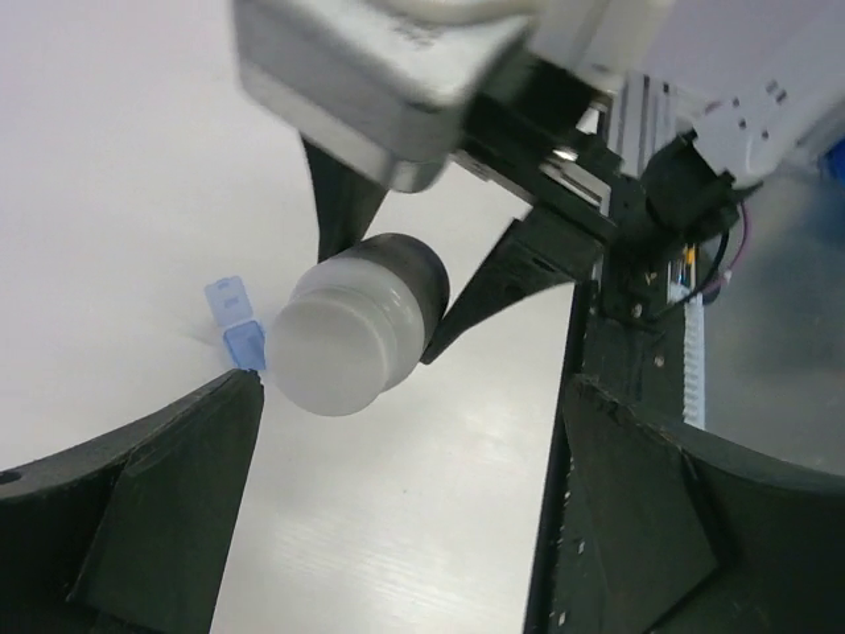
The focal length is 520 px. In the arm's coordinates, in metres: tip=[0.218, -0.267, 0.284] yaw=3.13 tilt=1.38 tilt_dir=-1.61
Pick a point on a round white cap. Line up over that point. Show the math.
Round white cap: pixel (330, 340)
Going straight down, the gripper lands at: (354, 515)
Gap right in the image ~ -0.024 m
Gap up in the image ~ 0.013 m
Image right, in the arm's axes = (cos(yaw), sin(yaw)) = (cos(3.13), sin(3.13)) = (-1.000, 0.012)
Image up, in the arm's axes = (-sin(yaw), cos(yaw)) = (-0.012, -1.000)
Move = gap right * image right + gap up * image up = -0.024 * (-1.000, 0.012) + 0.013 * (-0.012, -1.000) = (0.024, -0.013) m
Goal = tip + move = (0.218, -0.267) + (0.024, -0.013) = (0.242, -0.280) m
Length of the move = sqrt(0.024**2 + (-0.013)**2) = 0.027 m
Lined up to begin with (within 0.02 m)? 0.027 >= 0.02, so no
